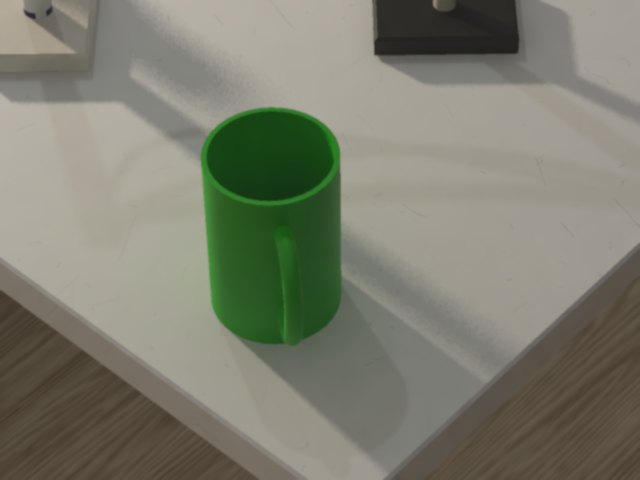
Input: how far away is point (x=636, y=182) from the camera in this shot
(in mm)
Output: 1233 millimetres
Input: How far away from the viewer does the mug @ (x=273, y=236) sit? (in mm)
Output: 1089 millimetres
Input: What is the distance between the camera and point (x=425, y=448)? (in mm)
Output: 1106 millimetres
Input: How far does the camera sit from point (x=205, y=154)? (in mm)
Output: 1098 millimetres
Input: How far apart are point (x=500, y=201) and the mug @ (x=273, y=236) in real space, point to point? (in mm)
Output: 187 millimetres
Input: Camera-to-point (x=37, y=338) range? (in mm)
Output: 2196 millimetres
